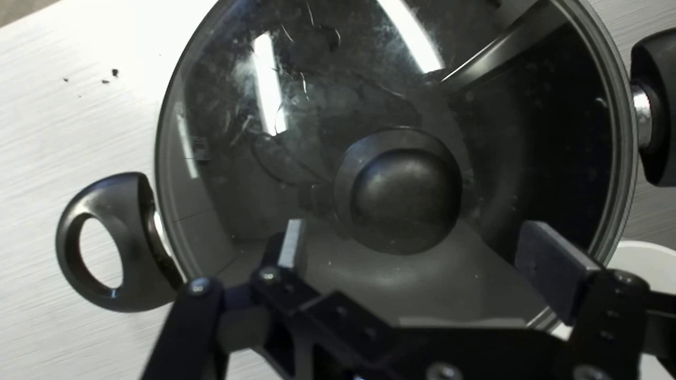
Judging by depth only, is the spot at pixel (182, 314) nearer to the viewer than the spot at pixel (101, 25)?
a: No
b: Yes
b

Judging by depth only, is the spot at pixel (95, 154) nearer to the viewer than the spot at pixel (295, 232)?
a: Yes
b: No
b

Judging by depth only, is the spot at pixel (619, 331) nearer to the viewer than the spot at pixel (39, 317)?
a: No
b: Yes
b

Give the 3D distance separating the spot at pixel (619, 331) and the spot at pixel (27, 229).
a: 18.7 cm
b: 12.6 cm
c: 41.4 cm
d: 27.8 cm
c

